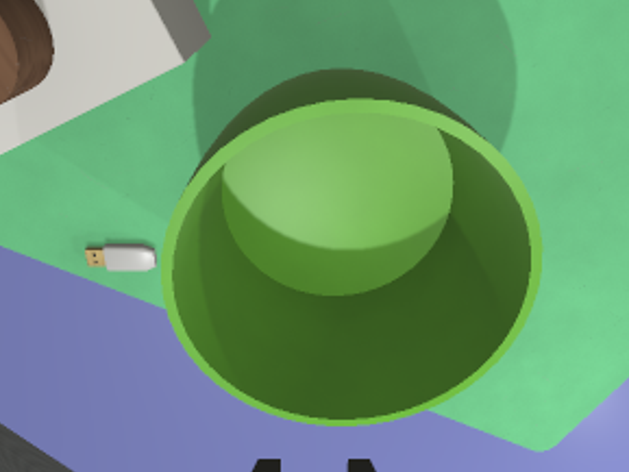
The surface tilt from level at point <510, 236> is 89 degrees.
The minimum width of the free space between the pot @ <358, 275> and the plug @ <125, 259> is 0.044 m.
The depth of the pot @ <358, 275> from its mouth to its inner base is 0.106 m.
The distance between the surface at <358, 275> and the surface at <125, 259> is 0.149 m.
